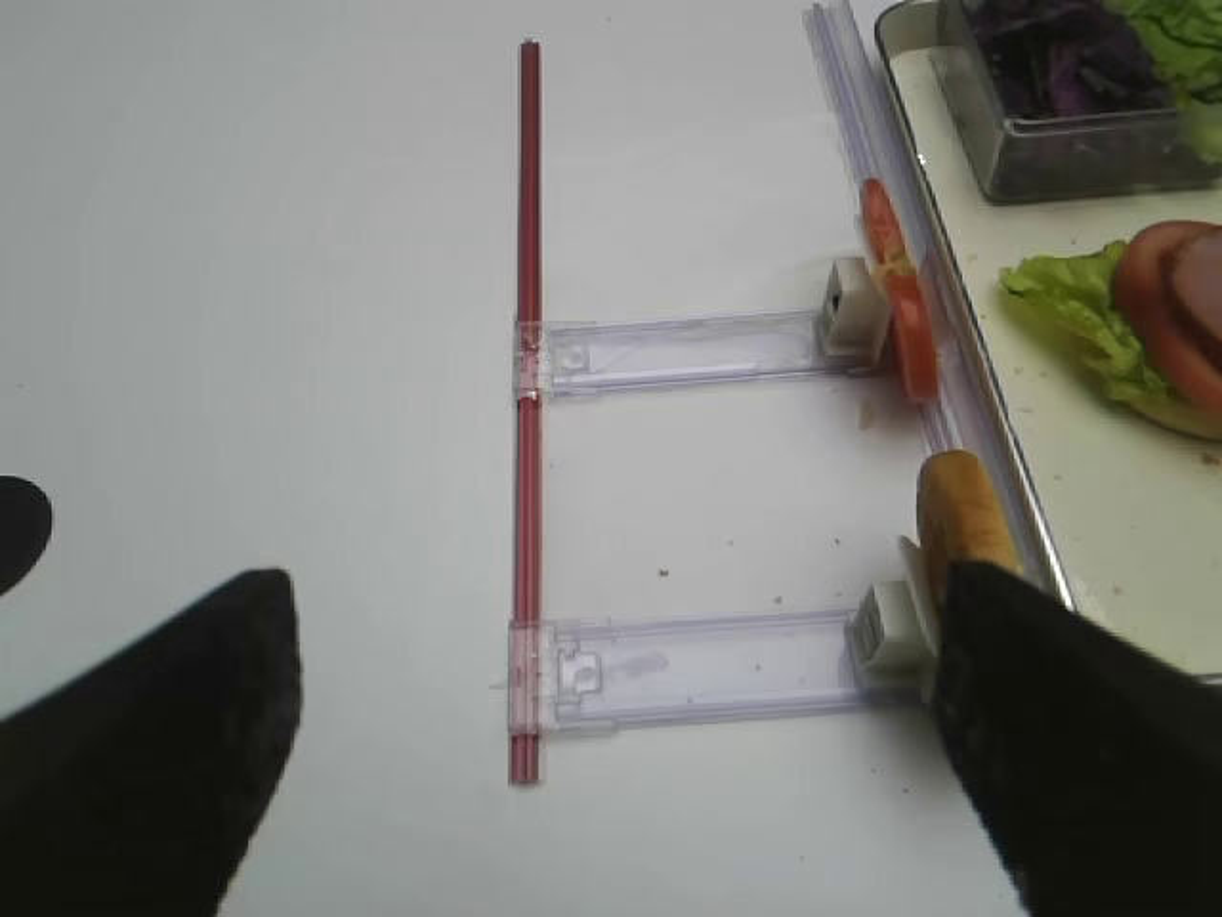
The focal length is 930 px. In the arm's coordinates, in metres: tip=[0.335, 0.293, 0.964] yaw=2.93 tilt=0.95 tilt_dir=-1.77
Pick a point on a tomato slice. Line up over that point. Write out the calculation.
Tomato slice: at (909, 316)
Going straight down, the gripper lands at: (629, 867)
Offset right in the image ≈ 0.105 m
Offset up in the image ≈ 0.169 m
Image right, in the arm's axes = (cos(yaw), sin(yaw)) = (cos(2.93), sin(2.93)) = (-0.978, 0.210)
Image up, in the arm's axes = (-sin(yaw), cos(yaw)) = (-0.210, -0.978)
Move = offset right × image right + offset up × image up = 0.105 × (-0.978, 0.210) + 0.169 × (-0.210, -0.978) = (-0.138, -0.143) m
Goal = tip + move = (0.335, 0.293) + (-0.138, -0.143) = (0.197, 0.150) m
Length of the move = √((-0.138)² + (-0.143)²) = 0.199 m
Lined up before the move (within 0.02 m)? 0.199 ≥ 0.02, so no
